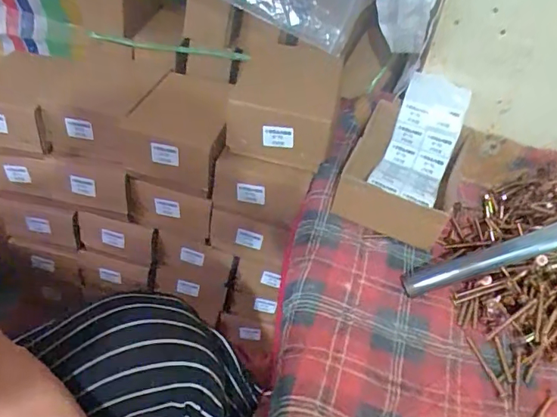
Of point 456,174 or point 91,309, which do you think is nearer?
point 91,309

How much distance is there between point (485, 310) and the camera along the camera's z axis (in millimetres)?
526

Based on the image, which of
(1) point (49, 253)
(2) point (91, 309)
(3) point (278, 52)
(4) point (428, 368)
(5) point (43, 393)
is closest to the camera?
(5) point (43, 393)

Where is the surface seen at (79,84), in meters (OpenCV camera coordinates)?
(-0.355, -0.221, 0.845)

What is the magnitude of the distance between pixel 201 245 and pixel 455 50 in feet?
1.549

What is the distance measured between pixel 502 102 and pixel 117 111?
557mm

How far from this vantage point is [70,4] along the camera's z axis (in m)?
0.834

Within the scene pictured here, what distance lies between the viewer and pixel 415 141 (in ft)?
2.242

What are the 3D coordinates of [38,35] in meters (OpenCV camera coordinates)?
(-0.453, -0.327, 0.893)

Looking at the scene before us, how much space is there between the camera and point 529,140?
0.723 metres

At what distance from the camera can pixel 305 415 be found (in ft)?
1.296

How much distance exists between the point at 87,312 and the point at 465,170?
0.575 metres

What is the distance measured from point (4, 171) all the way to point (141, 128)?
0.821ft

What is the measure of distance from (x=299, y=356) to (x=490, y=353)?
8.06 inches

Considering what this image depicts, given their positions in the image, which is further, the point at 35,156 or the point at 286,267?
the point at 35,156

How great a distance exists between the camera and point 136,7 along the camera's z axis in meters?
0.784

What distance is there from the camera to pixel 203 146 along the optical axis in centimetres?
63.4

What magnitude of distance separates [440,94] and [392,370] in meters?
0.390

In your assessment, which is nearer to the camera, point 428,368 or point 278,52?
point 428,368

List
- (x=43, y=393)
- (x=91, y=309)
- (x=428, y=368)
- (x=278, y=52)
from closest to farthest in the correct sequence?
(x=43, y=393)
(x=91, y=309)
(x=428, y=368)
(x=278, y=52)

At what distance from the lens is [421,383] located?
44.6cm

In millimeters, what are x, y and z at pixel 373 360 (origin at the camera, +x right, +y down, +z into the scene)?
(91, 146, 453)

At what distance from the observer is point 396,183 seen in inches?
23.83
